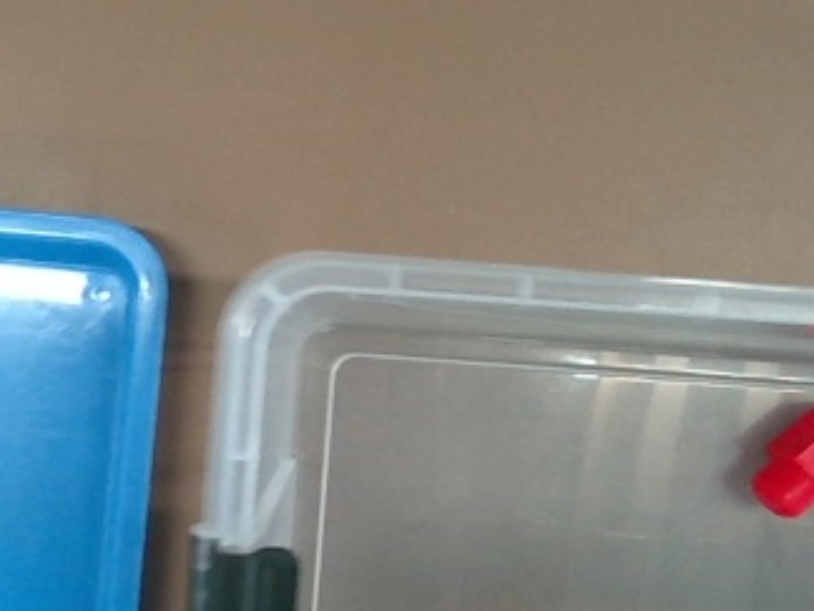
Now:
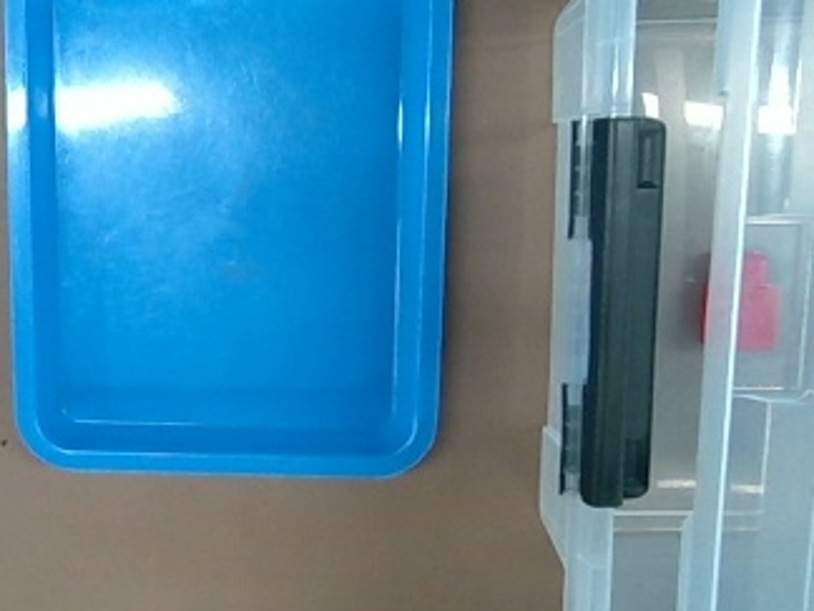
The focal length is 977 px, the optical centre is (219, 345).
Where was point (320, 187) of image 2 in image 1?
[17, 506]
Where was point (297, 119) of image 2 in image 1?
out of view
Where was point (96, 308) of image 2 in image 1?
out of view
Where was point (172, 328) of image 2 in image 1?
out of view
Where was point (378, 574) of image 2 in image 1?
out of view
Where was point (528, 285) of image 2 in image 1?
out of view
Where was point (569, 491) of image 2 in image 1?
out of view
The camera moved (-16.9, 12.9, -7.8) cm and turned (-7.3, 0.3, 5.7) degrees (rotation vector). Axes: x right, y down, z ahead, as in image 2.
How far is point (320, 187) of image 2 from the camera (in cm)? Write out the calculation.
Match in image 1: (17, 506)
Lens distortion: small
Without the rotation = (17, 506) rotated by (7.3, -0.3, -5.7) degrees = (25, 400)
Disparity in x = 25 - 320 = -295 px
Pixels from centre = 25 - 219 = -194 px
Depth = (focal length * move right - pixels from centre * move ahead) / disparity = (977 * (-16.9) - (-194) * (-7.8)) / (-295) = (-16511.3 - 1513.2) / (-295) = -18024.5 / (-295) = 61.1 cm
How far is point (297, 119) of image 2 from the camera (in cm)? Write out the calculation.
Match in image 1: out of view, so can't triangulate
Depth ≈ 60.4 cm
